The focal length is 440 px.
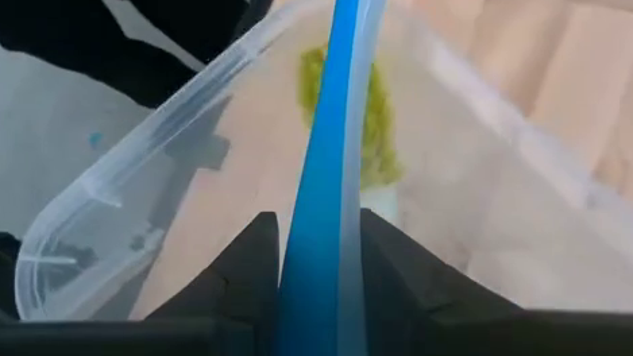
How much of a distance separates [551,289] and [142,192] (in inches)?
11.08

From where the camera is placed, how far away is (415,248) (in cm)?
8.5

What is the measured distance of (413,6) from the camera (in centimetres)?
31.4

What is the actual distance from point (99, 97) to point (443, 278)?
5.056 ft

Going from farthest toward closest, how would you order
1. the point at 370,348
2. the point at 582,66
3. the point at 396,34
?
the point at 396,34 → the point at 582,66 → the point at 370,348

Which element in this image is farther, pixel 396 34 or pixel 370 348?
pixel 396 34

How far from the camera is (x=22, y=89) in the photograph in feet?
4.825

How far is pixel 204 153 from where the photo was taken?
32.7cm

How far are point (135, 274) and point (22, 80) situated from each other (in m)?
1.561

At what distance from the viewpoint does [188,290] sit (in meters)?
0.065

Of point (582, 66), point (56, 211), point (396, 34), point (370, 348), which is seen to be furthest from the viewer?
point (396, 34)

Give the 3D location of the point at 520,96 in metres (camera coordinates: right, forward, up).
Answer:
(0.127, 0.287, 0.052)

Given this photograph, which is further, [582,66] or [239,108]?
[239,108]

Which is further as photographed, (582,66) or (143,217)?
(143,217)

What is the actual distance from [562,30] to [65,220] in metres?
0.308

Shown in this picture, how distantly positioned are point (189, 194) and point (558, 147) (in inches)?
9.71

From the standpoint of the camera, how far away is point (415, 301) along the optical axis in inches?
2.62

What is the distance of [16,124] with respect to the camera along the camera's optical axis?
4.736ft

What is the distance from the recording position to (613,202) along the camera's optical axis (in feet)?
0.871

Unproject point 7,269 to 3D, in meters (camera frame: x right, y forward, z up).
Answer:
(-0.269, 0.356, -0.080)

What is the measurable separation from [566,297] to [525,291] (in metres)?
0.020

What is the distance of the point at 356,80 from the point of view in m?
0.096

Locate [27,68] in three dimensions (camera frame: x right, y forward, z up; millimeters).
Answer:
(-1069, 1488, 406)
